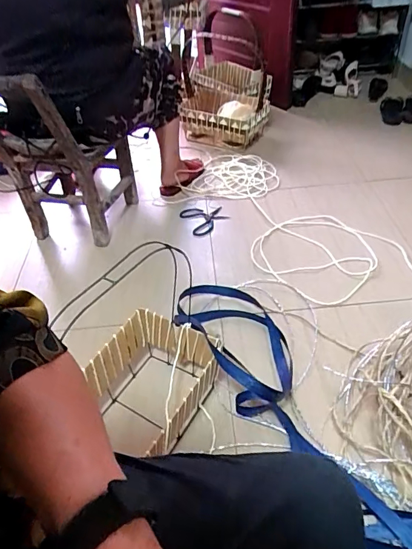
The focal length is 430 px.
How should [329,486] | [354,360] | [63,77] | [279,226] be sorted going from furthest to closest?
[279,226]
[63,77]
[354,360]
[329,486]

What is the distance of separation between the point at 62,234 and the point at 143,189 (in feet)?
1.366

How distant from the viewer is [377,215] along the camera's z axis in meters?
1.535

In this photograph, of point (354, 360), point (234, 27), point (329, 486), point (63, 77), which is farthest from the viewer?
point (234, 27)

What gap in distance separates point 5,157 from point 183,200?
597mm

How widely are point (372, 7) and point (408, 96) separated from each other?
0.579 m

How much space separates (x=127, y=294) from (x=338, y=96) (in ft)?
4.624

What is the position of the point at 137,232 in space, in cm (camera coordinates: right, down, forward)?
(-24.6, -15.1, 154.3)

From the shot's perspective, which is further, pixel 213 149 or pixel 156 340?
pixel 213 149

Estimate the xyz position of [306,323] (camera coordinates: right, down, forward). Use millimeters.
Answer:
(260, 127, 1118)

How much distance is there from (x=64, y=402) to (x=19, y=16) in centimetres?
113.7

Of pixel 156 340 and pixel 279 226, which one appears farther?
pixel 279 226

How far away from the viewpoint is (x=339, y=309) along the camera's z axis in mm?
1176

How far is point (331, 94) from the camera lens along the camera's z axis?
1987mm

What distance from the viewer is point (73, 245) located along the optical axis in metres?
1.474

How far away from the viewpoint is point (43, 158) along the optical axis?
1.214 metres

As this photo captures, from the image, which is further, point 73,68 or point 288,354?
point 73,68

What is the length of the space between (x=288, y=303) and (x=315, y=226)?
0.351 meters

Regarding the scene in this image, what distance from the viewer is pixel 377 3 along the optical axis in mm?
2037

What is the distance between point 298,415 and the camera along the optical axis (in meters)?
0.941

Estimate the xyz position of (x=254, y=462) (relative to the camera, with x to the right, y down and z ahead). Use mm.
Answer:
(47, 184, 422)

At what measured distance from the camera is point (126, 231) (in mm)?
1560

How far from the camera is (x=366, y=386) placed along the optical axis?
2.976 feet
